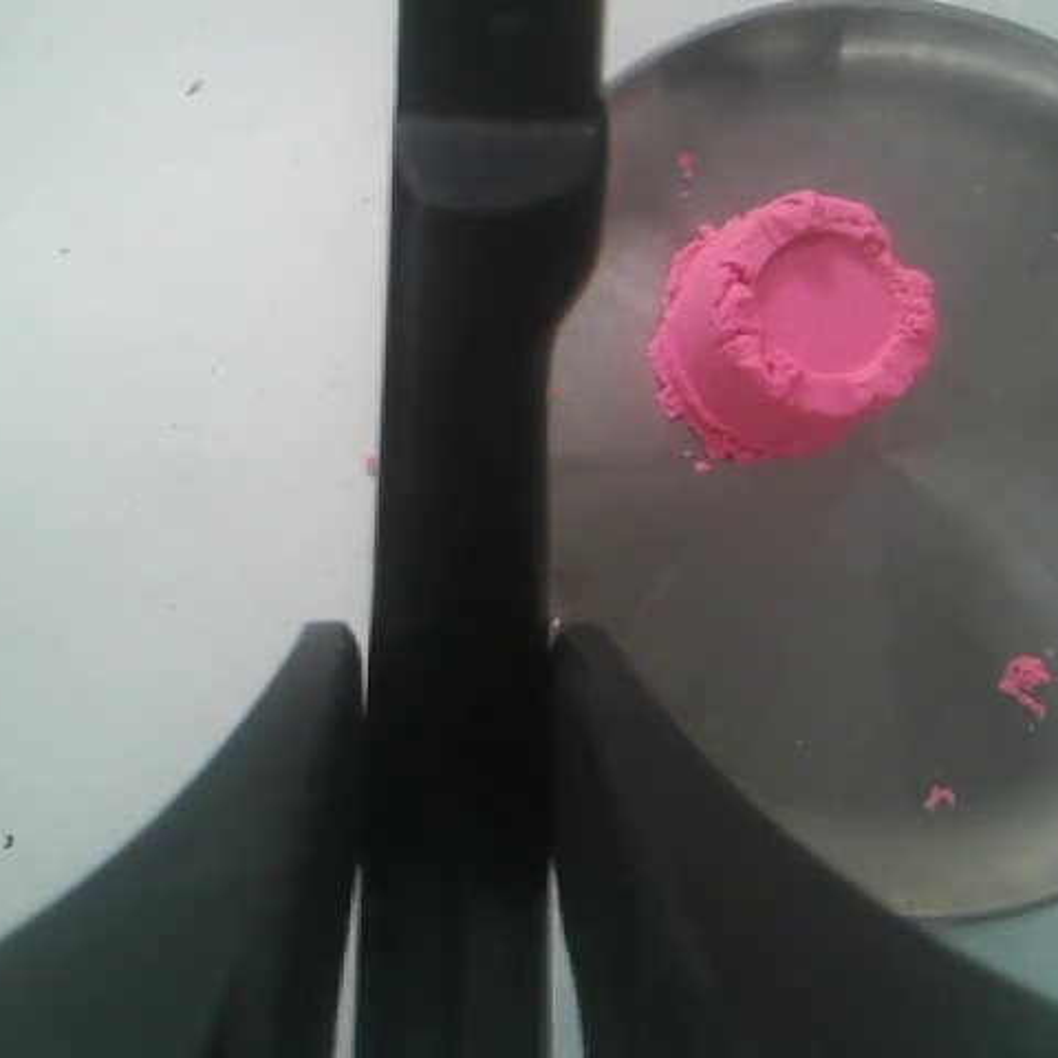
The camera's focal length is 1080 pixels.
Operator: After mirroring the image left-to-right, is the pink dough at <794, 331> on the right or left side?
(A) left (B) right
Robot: A
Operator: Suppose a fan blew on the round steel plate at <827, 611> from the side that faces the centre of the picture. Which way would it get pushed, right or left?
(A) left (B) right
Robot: B
